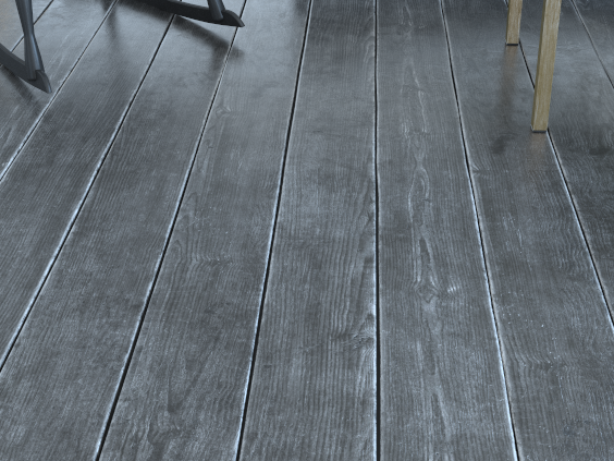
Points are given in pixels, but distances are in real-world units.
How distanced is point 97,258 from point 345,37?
0.98m

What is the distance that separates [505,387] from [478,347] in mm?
82

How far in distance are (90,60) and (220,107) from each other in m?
0.41

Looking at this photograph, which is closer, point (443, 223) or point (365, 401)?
point (365, 401)

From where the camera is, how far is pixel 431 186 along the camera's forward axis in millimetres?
1744

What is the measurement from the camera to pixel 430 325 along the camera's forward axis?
4.72 feet

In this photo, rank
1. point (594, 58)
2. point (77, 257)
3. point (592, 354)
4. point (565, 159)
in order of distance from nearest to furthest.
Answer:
point (592, 354), point (77, 257), point (565, 159), point (594, 58)

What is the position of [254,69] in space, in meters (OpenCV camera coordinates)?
(-0.12, -0.37, 2.16)

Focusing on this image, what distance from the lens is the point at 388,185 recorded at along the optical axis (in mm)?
1749

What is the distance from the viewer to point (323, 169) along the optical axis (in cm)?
180

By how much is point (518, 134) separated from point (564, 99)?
191mm

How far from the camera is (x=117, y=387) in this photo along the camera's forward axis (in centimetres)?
135

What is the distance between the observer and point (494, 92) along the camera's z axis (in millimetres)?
2046

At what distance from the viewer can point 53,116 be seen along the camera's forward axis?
1.99 metres

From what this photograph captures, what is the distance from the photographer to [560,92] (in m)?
2.04

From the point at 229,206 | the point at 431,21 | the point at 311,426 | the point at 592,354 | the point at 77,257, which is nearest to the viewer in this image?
the point at 311,426

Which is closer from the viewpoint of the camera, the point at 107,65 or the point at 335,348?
the point at 335,348

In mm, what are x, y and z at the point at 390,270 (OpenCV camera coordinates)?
(132, 62, 1545)

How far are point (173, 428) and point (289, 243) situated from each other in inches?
16.6

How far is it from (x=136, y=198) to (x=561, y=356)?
78 centimetres

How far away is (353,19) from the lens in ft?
7.84

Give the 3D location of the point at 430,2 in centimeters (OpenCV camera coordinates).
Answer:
(33, -60, 247)

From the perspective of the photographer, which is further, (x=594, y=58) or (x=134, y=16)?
(x=134, y=16)
